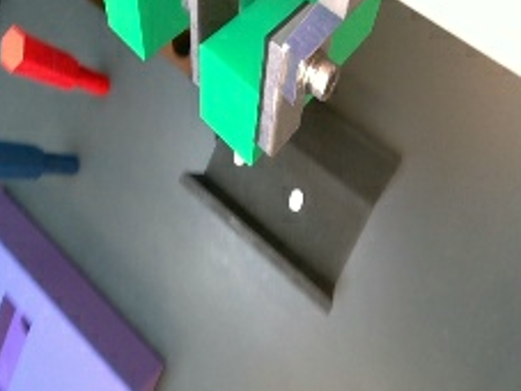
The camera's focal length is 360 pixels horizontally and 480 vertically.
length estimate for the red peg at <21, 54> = 9 cm
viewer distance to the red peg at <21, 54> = 24 cm
